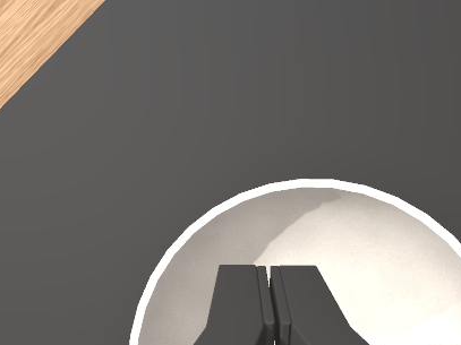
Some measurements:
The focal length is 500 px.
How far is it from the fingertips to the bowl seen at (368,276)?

From the end effector fingertips to the bowl it is 3.7 inches.

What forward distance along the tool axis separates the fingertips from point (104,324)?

The forward offset of point (104,324) from the gripper's fingertips along the gripper's pointing direction is 3.4 inches.

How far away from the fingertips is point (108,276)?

Distance from the claw tips to point (108,276) is estimated at 4.8 inches.

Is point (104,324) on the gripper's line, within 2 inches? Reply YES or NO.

NO.

